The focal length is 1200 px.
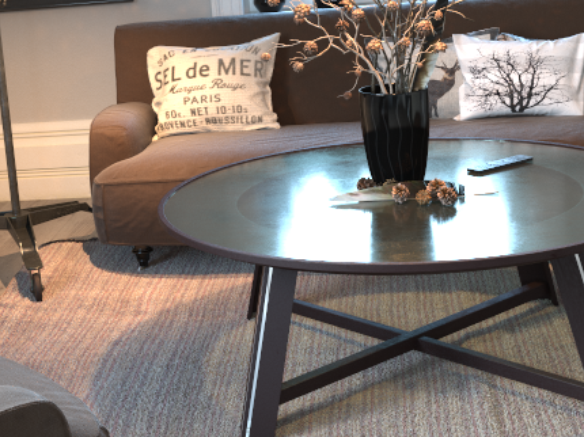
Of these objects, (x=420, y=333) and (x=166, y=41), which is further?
(x=166, y=41)

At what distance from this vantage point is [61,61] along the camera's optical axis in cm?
531

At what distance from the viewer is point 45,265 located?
14.0 feet

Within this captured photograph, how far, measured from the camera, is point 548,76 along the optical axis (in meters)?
4.27

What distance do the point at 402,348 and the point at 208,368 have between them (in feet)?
1.72

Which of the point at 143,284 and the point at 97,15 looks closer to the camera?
the point at 143,284

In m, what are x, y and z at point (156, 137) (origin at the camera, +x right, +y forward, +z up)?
(-0.51, 4.51, 0.30)

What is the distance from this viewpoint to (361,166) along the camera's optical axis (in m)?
3.53

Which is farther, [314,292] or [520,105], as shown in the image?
[520,105]

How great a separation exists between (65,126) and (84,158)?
0.17m

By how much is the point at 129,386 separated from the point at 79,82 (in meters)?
2.42

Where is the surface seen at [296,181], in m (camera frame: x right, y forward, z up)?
(0.01, 3.40, 0.11)

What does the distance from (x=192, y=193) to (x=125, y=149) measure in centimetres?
95

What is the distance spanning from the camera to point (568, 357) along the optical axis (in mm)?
3331

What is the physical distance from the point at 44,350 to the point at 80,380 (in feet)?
0.80

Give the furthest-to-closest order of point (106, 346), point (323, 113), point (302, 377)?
point (323, 113)
point (106, 346)
point (302, 377)

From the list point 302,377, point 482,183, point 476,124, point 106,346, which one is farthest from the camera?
point 476,124

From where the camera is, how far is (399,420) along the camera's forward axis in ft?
9.87

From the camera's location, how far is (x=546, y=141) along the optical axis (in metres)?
3.66

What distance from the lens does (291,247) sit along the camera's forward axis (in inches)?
109

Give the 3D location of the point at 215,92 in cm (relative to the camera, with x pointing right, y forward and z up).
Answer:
(-28, 444, 46)

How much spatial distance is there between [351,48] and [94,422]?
4.84 feet

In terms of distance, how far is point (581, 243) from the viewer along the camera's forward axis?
268 cm
